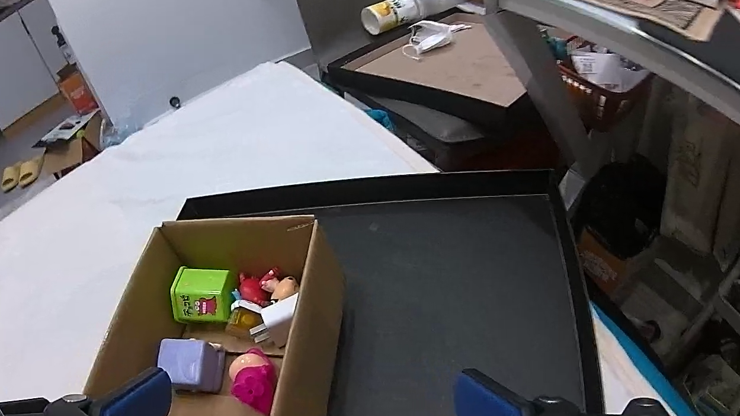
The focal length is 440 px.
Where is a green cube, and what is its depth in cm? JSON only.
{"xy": [201, 292], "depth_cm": 37.7}
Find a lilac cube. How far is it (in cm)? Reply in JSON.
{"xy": [189, 363], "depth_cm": 34.2}
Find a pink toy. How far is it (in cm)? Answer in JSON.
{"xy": [253, 384], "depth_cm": 31.1}
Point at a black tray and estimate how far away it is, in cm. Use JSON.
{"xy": [447, 289], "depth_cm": 38.4}
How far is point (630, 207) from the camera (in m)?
0.621
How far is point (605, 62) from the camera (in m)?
0.497
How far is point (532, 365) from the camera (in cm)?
32.0
